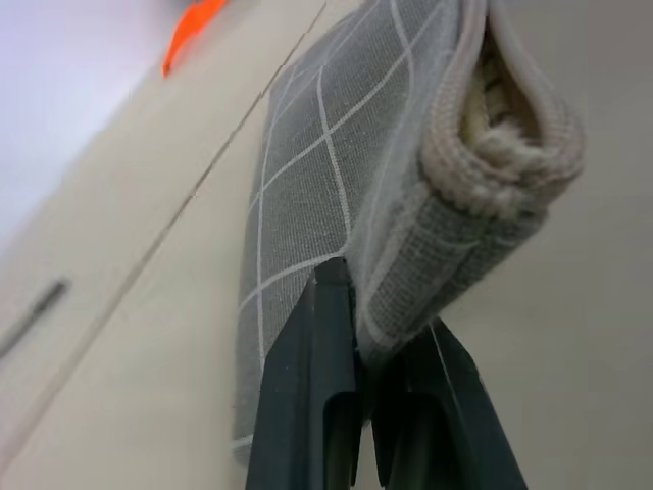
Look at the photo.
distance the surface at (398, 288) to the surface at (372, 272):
6 millimeters.
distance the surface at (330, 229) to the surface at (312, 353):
61 millimeters.
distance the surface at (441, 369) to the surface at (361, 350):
13 millimeters.
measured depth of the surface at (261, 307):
136 millimeters.
